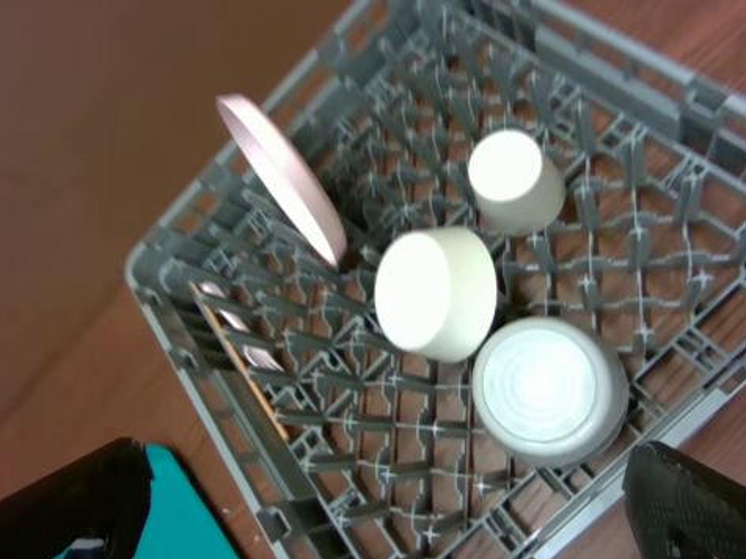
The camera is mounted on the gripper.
Does the extended centerline of the gripper come within 0.04m of the cup at (434, 288)?
no
